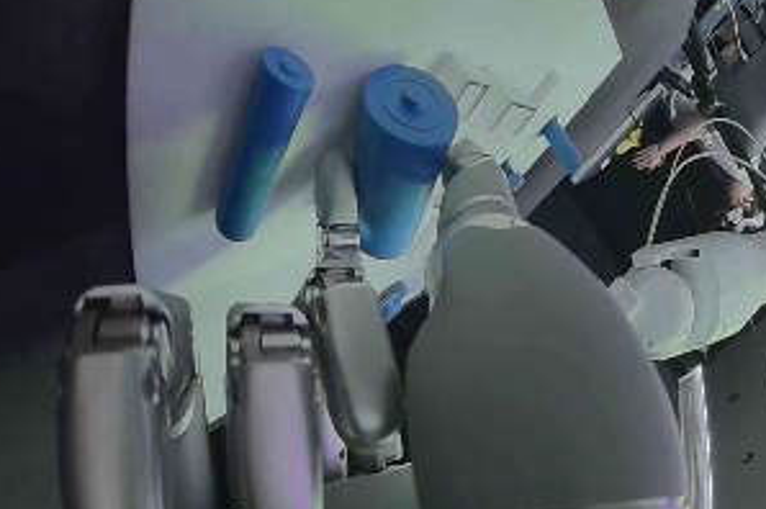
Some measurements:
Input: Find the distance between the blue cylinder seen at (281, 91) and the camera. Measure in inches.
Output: 2.8
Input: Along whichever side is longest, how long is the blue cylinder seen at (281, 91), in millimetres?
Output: 48
